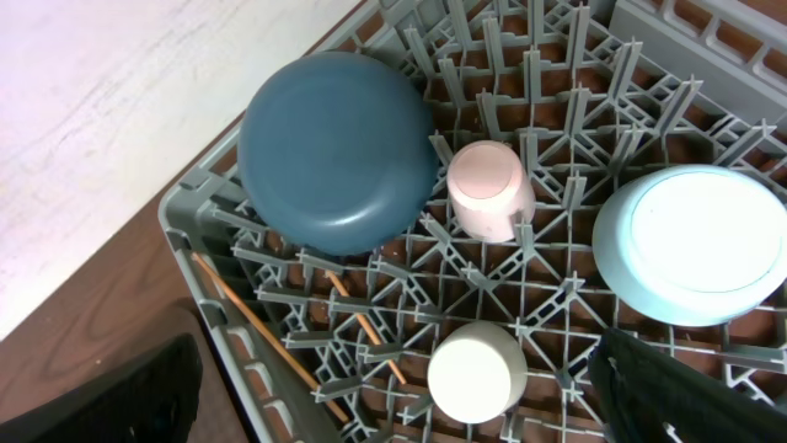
displacement to the white cup seen at <476, 375>, fingertip origin, gripper axes
1) 2 inches to the right / 5 inches up / 5 inches forward
2) 2 inches to the right / 5 inches down / 5 inches forward
3) 2 inches to the left / 5 inches down / 5 inches forward
4) 2 inches to the left / 5 inches up / 5 inches forward
2
Along the direction of approach, how far does the blue bowl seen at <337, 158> lie ahead of the tips?
1) 6 inches
2) 4 inches
3) 11 inches
3
What's the sideways correction so the jaws line up with the blue bowl?
1) 2 inches to the right
2) 2 inches to the left
2
